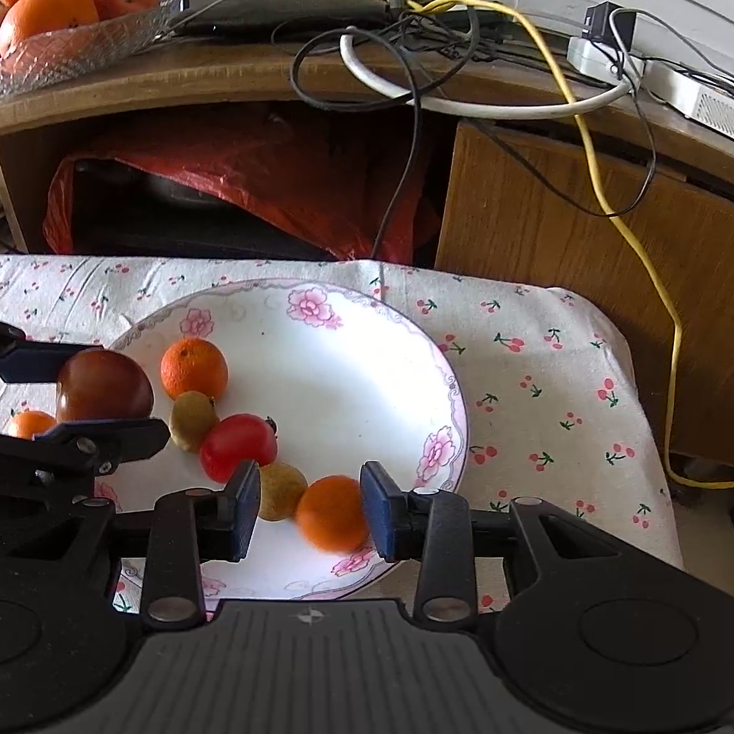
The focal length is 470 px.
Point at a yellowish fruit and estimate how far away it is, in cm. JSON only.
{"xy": [281, 499], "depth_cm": 18.3}
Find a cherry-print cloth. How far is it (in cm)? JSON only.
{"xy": [551, 368], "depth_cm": 24.4}
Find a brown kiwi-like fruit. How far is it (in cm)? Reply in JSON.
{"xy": [192, 420], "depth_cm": 20.5}
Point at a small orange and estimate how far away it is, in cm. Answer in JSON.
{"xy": [331, 511], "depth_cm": 16.5}
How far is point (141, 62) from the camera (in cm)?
28.9
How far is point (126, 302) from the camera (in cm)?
29.9
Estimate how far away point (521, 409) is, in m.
0.23
